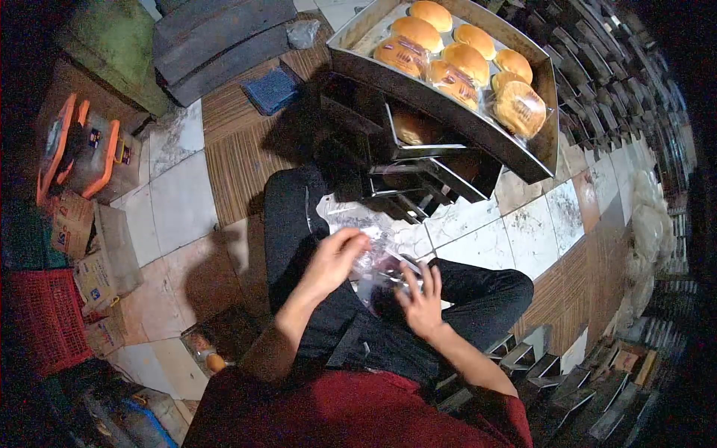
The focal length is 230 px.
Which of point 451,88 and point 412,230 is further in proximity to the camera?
point 412,230

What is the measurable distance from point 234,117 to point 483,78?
992mm

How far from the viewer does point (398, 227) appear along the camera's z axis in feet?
2.90

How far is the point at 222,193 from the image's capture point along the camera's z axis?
83.9cm

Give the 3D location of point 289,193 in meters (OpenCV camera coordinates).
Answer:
(-0.251, -0.120, 0.862)

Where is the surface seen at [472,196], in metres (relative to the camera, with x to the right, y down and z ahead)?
(0.261, -0.063, 0.454)

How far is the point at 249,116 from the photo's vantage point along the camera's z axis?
869 millimetres

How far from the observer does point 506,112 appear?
0.31 m

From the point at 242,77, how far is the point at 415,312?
1.23m

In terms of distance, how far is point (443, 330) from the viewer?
1.240 ft

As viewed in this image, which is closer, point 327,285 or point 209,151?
point 327,285

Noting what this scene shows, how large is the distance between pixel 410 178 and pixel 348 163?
1.038 ft

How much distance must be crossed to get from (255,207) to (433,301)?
0.74m

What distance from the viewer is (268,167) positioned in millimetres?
856

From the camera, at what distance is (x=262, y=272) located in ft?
2.62

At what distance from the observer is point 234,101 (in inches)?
34.28

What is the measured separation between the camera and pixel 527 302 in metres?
0.42

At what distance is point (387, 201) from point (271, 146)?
1.709 feet

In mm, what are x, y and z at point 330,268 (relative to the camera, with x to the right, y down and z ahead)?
(-31, 58, 301)

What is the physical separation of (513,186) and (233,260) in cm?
130.1

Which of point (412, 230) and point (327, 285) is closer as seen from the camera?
point (327, 285)
